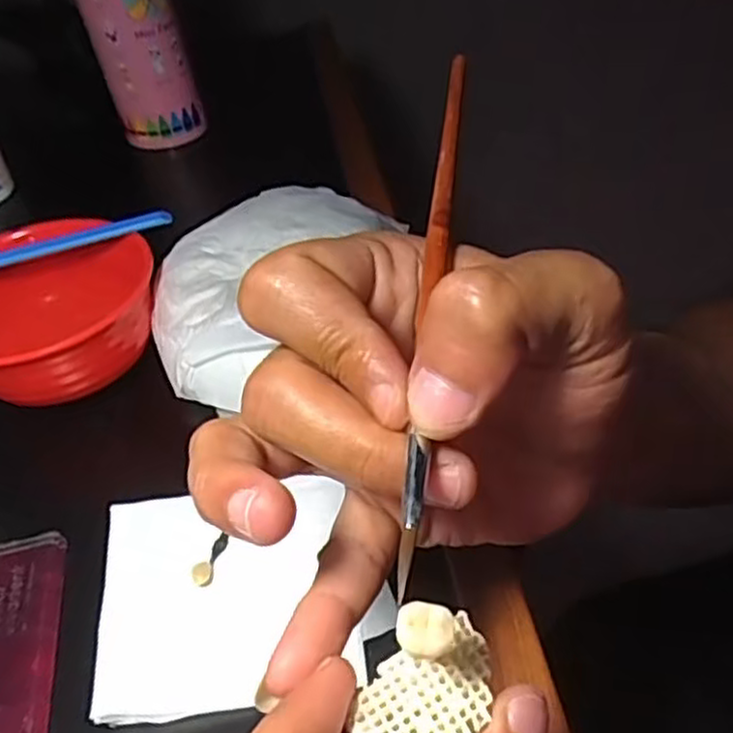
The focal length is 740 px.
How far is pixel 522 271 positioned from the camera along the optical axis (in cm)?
15.6

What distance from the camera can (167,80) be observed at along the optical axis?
1.842 feet

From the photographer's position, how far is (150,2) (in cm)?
53.2

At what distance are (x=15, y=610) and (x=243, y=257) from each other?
19.3 cm

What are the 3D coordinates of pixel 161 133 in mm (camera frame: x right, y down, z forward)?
(-151, -172, 584)

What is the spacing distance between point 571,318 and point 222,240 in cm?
27.2

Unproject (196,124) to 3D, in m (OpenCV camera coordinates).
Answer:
(-0.126, -0.182, 0.590)

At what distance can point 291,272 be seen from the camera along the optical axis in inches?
6.78

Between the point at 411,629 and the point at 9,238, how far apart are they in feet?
1.116

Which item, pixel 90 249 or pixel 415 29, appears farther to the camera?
pixel 415 29

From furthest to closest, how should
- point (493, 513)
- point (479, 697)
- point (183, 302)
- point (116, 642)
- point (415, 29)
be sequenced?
point (415, 29), point (183, 302), point (116, 642), point (493, 513), point (479, 697)

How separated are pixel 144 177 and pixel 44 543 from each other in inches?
14.73

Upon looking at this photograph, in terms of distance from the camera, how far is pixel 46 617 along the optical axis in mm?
285

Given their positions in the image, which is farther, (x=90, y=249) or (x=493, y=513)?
(x=90, y=249)

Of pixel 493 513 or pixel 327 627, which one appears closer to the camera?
pixel 327 627

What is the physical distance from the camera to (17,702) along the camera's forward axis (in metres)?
0.254

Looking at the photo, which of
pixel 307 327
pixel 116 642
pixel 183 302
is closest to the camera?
pixel 307 327

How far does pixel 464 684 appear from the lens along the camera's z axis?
5.90 inches

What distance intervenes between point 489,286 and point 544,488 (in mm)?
82

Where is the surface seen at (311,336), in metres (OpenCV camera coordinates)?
(-0.012, -0.006, 0.170)

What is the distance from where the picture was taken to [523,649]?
24.6 cm

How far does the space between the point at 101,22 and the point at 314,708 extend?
52.0 cm

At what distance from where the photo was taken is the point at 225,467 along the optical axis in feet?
0.535
